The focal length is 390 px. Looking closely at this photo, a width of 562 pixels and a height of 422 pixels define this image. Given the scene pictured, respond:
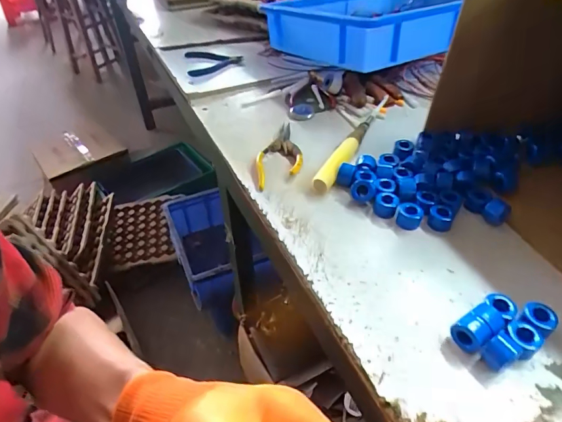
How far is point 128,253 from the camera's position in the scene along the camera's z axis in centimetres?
132.2

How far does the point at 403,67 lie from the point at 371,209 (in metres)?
0.390

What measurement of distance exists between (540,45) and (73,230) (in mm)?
1445

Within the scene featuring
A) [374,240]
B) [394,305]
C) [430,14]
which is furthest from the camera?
[430,14]

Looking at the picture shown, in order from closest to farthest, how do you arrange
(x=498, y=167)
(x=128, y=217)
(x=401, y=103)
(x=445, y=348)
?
(x=445, y=348)
(x=498, y=167)
(x=401, y=103)
(x=128, y=217)

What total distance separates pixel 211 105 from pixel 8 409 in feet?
1.861

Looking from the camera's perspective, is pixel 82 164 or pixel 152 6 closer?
pixel 152 6

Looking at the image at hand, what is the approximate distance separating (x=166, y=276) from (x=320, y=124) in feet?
2.746

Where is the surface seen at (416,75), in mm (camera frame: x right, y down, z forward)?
(278, -279, 791)

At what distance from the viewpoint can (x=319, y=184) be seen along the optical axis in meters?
0.488

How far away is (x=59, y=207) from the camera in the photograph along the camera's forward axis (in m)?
1.493

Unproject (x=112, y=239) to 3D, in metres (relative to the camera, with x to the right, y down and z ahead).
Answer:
(-0.615, 0.104, 1.410)

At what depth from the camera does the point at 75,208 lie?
146.0 cm

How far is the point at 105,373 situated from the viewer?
0.292m

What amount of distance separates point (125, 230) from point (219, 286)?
64.0 cm

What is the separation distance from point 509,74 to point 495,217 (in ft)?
1.012

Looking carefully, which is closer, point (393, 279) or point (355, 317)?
point (355, 317)

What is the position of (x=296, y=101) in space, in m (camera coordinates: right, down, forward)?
(0.027, -0.193, 0.681)

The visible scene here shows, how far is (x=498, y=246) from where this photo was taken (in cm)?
42.8

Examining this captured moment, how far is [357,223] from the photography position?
448 mm

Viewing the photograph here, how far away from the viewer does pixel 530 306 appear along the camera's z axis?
349mm

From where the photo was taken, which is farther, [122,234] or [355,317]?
[122,234]

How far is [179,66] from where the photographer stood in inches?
33.11
